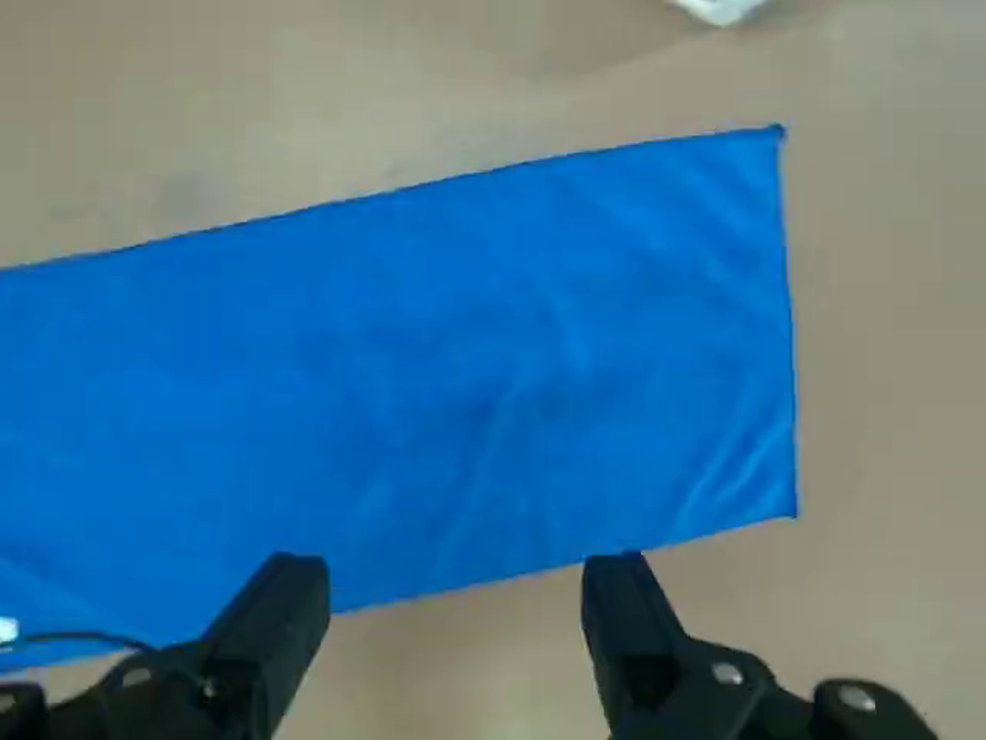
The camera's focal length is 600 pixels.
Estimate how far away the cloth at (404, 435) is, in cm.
51.4
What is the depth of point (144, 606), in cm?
51.7
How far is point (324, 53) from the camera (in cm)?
42.6
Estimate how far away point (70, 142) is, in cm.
42.8
